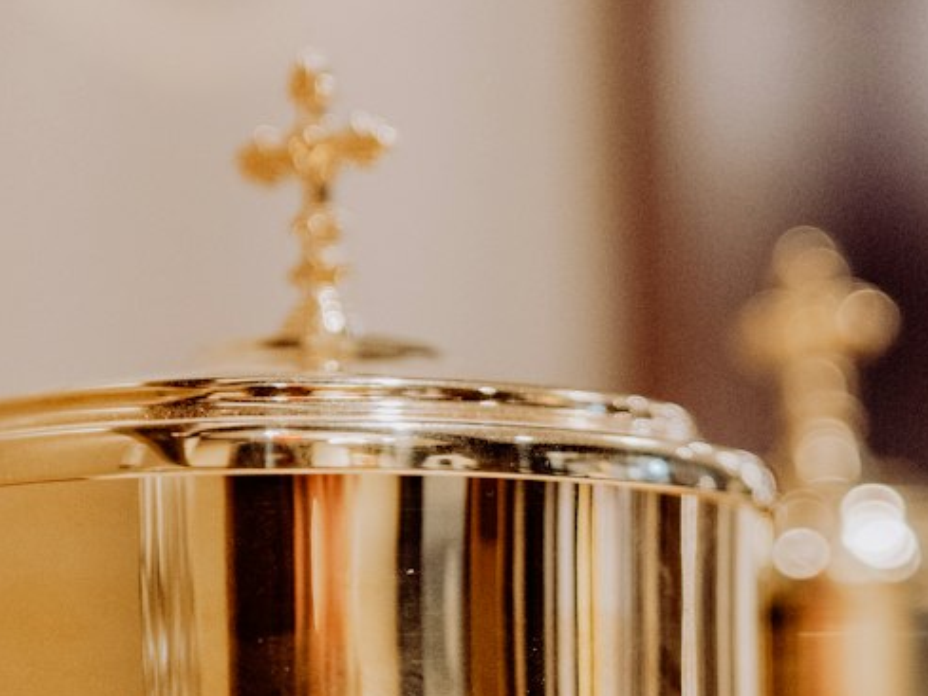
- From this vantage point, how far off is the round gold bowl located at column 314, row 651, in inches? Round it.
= 21
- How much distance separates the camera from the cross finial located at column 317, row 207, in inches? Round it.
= 24
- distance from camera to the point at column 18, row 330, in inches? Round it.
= 29
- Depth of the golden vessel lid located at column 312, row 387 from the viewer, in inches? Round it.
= 22
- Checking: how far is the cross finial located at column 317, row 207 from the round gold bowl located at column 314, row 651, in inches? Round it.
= 3
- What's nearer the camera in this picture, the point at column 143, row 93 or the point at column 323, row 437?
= point at column 323, row 437
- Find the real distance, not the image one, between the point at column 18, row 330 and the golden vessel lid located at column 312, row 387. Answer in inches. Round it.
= 8
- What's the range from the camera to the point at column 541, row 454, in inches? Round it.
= 22
